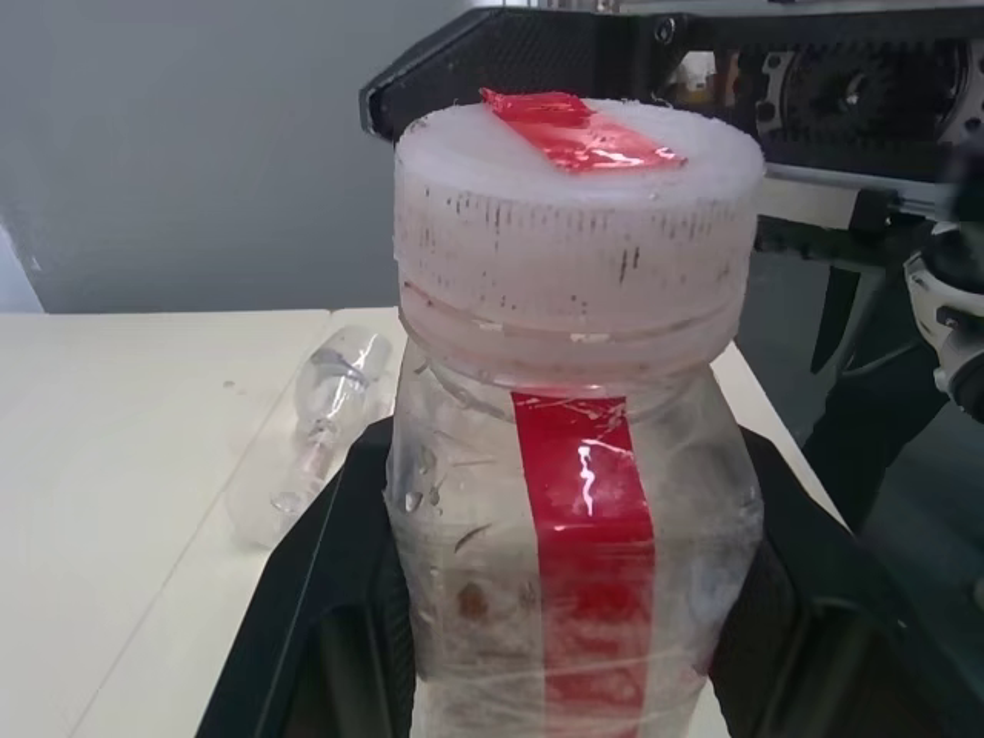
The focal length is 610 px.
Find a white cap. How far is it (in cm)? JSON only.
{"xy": [545, 275], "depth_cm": 5.5}
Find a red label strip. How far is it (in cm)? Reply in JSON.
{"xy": [592, 521], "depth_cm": 5.8}
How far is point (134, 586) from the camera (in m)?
0.330
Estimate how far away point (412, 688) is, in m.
0.069
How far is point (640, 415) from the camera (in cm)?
6.2
